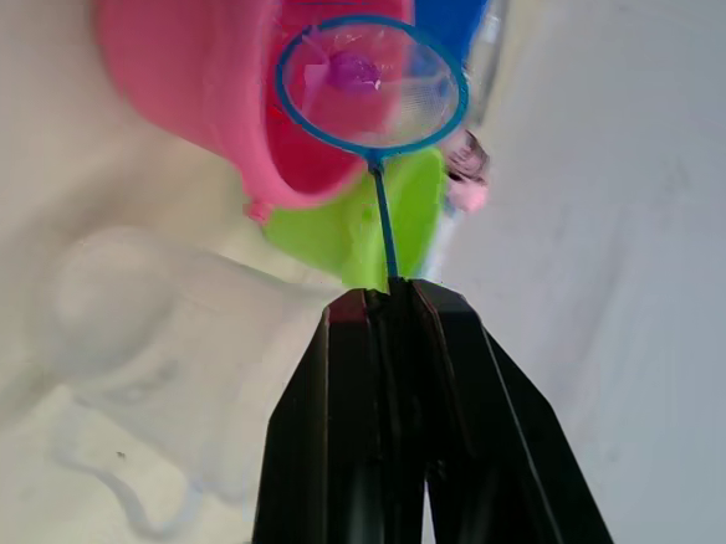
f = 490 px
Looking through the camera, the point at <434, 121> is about 7.1 inches away.
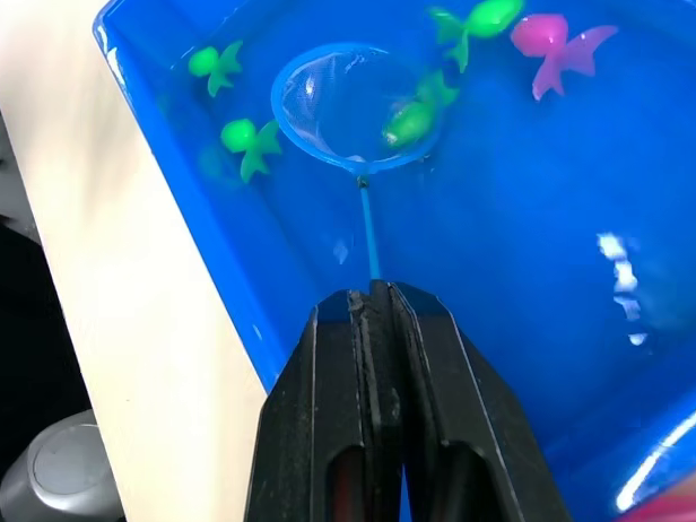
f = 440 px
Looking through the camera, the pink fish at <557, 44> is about 6.6 inches away.
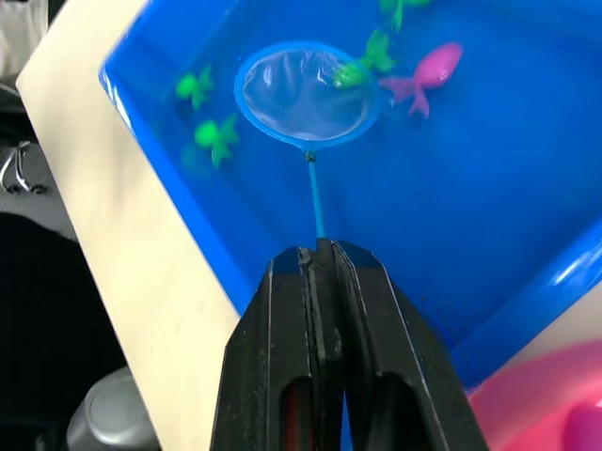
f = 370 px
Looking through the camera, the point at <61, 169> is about 16.1 inches away.
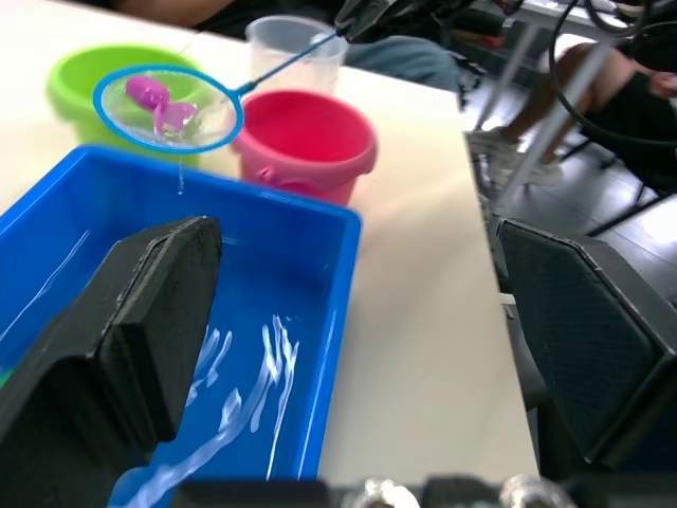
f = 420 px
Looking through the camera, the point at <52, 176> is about 9.7 inches away.
